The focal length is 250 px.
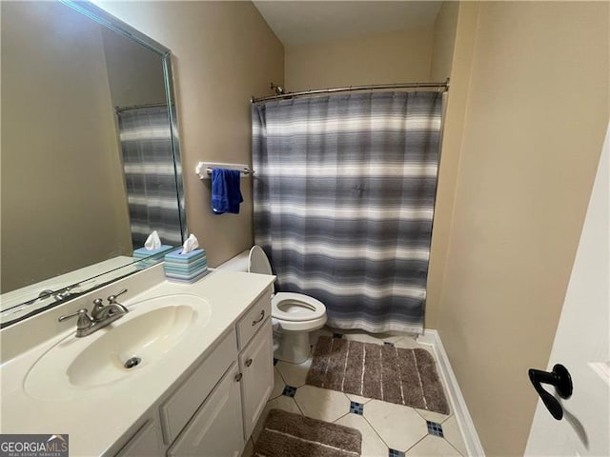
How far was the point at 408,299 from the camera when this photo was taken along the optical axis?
6.27ft

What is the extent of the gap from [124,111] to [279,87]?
1.54 metres

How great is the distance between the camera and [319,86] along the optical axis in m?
2.39

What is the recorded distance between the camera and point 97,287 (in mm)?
948

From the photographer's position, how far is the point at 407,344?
1969 mm

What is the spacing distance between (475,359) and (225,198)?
1549mm

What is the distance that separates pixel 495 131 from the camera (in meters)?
1.14

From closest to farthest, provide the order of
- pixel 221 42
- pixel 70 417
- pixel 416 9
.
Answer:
pixel 70 417
pixel 221 42
pixel 416 9

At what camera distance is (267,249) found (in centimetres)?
212

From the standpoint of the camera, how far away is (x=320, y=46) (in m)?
2.32

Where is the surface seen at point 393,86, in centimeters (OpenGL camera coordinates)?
(57, 91, -162)

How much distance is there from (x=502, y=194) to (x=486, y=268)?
341 millimetres

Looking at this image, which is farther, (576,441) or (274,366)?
(274,366)

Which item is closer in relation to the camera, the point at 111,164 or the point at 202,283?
the point at 111,164

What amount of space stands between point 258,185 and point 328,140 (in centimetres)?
66

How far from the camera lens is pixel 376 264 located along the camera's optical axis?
6.10 ft

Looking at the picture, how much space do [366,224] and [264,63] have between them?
154 centimetres

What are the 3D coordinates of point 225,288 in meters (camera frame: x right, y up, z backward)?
(-0.36, -0.27, -1.14)

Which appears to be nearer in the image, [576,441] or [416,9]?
[576,441]

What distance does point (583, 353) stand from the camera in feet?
1.40

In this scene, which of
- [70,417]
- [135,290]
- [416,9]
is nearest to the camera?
[70,417]

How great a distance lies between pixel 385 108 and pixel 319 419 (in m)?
1.90

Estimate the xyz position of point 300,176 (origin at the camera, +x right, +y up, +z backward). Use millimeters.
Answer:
(-32, 385, -1872)
